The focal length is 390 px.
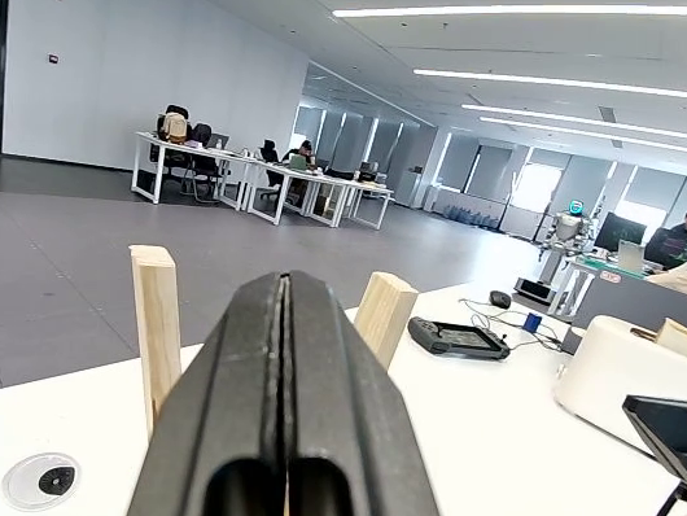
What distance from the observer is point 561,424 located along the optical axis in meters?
0.632

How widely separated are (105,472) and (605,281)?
0.987 m

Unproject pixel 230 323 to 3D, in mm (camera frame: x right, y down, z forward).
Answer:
(-21, 12, 69)

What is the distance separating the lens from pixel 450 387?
2.075 ft

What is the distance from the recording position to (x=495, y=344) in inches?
31.72

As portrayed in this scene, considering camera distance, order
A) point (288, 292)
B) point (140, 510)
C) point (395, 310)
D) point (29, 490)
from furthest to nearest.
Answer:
point (29, 490) > point (395, 310) > point (288, 292) > point (140, 510)

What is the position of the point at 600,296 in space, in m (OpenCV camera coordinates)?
(0.562, 0.086, 0.917)

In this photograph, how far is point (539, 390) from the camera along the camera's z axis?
28.40 inches

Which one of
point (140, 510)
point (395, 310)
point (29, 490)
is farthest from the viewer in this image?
point (29, 490)

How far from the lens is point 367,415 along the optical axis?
61mm

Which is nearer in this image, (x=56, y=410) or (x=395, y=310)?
(x=395, y=310)

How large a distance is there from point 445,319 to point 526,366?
17.9 cm

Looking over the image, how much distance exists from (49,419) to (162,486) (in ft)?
1.207

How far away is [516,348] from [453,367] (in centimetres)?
25.9

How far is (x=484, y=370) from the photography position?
2.404 feet

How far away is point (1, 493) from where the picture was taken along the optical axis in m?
0.249

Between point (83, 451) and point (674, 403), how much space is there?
417 mm

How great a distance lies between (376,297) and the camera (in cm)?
18.1

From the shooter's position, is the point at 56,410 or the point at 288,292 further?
the point at 56,410

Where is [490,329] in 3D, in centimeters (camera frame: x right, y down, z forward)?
(33.8, 16.7, 93.6)

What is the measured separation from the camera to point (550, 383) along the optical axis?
767 mm

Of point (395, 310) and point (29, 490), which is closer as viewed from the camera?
point (395, 310)

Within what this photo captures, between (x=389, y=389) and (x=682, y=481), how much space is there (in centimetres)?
23.3
